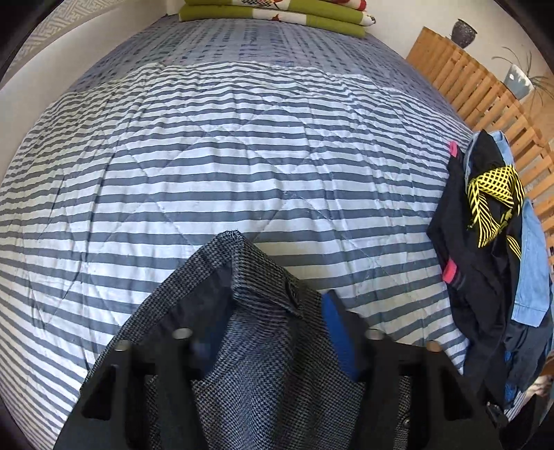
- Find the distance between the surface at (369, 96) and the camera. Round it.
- Maybe 0.32 meters.
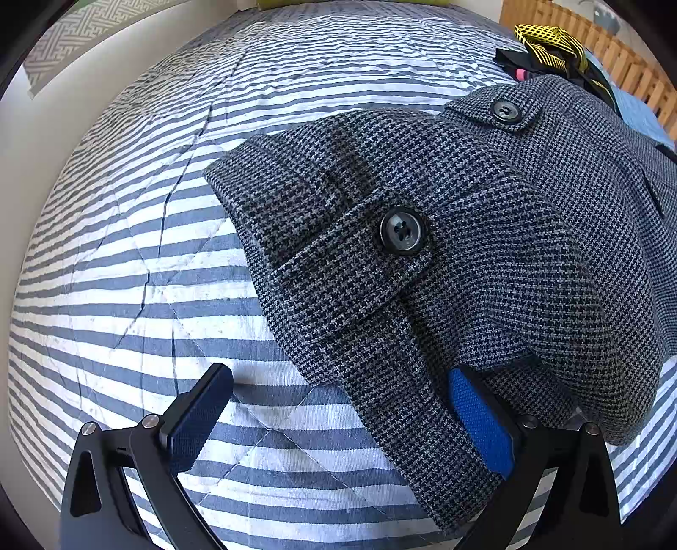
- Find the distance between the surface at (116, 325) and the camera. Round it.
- Maybe 0.13 meters.
